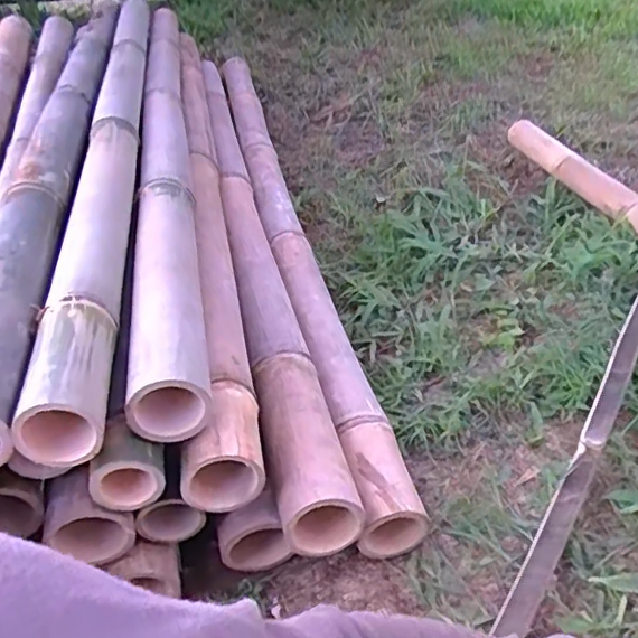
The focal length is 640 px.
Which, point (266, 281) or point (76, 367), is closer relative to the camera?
point (76, 367)

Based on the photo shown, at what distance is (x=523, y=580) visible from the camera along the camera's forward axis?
658 millimetres

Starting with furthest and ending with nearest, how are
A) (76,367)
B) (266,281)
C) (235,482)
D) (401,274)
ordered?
(401,274), (266,281), (235,482), (76,367)

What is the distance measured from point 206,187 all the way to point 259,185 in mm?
248

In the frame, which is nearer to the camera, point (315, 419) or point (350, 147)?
point (315, 419)

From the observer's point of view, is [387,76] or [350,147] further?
[387,76]

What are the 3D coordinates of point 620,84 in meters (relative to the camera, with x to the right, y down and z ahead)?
(0.881, -0.685, 1.877)

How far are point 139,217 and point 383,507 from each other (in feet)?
1.637

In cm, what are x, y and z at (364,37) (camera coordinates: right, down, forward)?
(17.4, -108.1, 246.9)

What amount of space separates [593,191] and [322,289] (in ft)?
1.940

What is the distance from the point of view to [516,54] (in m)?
2.181

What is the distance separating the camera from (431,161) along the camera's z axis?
1.524m

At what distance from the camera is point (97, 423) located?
1.789 feet

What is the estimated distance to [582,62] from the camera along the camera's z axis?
2040mm

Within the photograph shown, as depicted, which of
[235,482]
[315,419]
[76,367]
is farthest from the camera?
[315,419]

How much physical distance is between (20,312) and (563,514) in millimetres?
608

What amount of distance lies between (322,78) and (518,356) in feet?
5.089

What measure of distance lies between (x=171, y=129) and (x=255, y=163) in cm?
33.0

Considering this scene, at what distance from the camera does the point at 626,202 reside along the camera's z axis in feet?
3.781

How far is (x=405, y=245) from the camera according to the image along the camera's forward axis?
1235mm

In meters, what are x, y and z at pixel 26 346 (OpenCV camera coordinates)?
(-0.270, 0.025, 0.594)

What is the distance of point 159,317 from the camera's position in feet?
2.077

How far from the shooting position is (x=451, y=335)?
1034 mm
